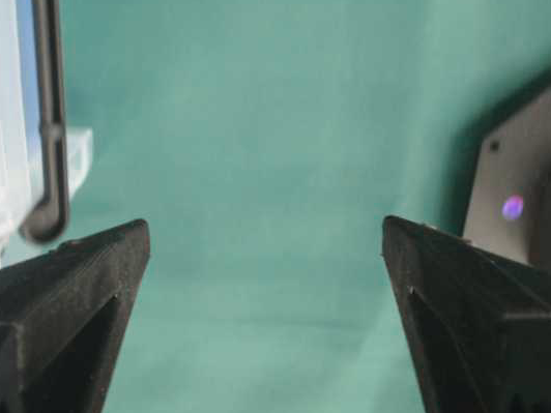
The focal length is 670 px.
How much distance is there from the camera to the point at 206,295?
40.0cm

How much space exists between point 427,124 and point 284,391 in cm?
19.1

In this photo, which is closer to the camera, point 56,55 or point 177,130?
point 56,55

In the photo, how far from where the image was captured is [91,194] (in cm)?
37.3

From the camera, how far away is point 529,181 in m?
0.363

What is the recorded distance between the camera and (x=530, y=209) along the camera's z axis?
370 mm

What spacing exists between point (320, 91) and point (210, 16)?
6.8 cm

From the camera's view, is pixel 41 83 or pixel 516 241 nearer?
pixel 41 83

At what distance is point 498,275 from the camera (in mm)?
107

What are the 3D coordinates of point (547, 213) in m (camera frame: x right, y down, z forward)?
(0.146, 0.004, 0.362)

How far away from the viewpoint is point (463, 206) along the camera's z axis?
0.381 m

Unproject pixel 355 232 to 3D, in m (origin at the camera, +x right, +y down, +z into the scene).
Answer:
(0.046, 0.015, 0.386)

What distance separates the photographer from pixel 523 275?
4.19 inches

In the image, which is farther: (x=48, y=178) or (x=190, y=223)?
(x=190, y=223)

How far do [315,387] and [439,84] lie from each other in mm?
203

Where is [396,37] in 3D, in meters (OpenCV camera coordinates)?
(0.062, -0.086, 0.345)

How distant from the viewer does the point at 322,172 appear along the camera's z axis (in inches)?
14.64

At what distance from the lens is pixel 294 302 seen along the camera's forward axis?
1.324 ft

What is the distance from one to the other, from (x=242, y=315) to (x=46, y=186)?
179 mm

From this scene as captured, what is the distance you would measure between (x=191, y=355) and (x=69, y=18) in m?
0.209

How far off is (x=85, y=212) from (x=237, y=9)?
14.0 centimetres
